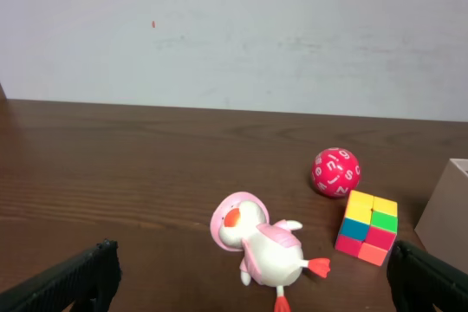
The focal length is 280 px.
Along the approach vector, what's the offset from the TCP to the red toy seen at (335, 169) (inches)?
Approx. 9.2 inches.
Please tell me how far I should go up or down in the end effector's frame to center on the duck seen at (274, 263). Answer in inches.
It's 4.6 inches down in the gripper's frame.
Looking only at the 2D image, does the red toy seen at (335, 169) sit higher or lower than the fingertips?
In the 2D image, the red toy seen at (335, 169) appears higher than the fingertips.
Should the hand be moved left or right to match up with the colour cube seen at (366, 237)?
Right, no doubt.
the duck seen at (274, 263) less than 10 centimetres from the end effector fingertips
No
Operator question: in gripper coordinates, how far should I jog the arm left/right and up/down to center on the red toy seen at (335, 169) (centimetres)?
You'd move 10.5 centimetres right and 9.4 centimetres down.
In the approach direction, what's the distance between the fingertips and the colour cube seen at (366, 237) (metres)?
Roughly 0.144 metres ahead of the tips.
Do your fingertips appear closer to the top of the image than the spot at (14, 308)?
Yes.
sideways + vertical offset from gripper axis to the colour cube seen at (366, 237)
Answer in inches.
You'd move 4.5 inches right and 4.8 inches down.
